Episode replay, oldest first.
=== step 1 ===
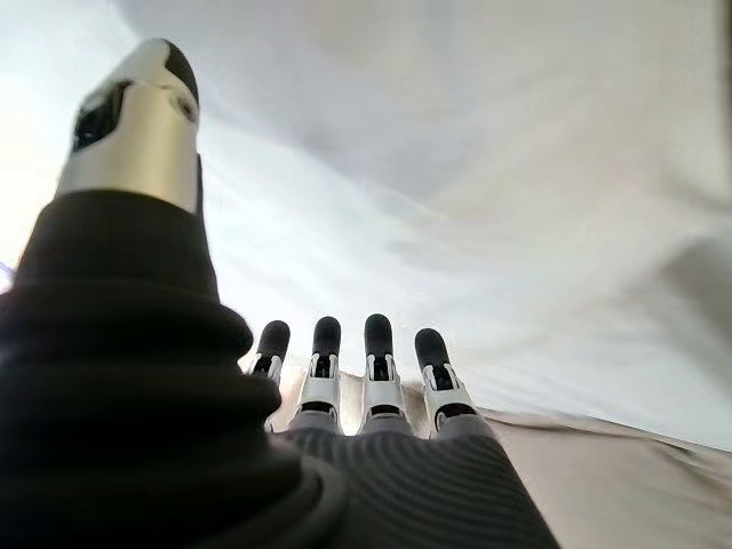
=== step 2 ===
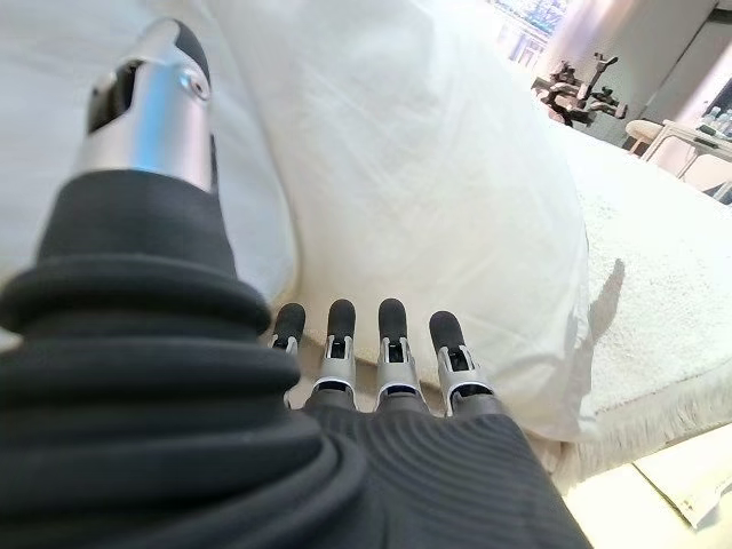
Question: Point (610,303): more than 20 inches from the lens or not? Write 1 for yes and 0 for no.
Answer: 0

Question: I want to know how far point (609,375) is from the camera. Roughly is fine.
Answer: 14 inches

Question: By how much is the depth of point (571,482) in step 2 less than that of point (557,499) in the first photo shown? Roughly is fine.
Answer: 6 inches

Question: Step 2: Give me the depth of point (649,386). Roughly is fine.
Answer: 15 inches

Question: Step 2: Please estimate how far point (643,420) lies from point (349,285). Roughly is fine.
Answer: 15 inches

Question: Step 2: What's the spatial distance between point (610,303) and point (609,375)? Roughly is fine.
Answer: 3 inches

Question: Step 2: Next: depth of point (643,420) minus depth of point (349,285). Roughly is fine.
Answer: 7 inches

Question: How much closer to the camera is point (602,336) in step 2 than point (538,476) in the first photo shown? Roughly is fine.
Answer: 5 inches

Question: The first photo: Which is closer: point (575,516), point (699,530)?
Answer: Point (699,530)

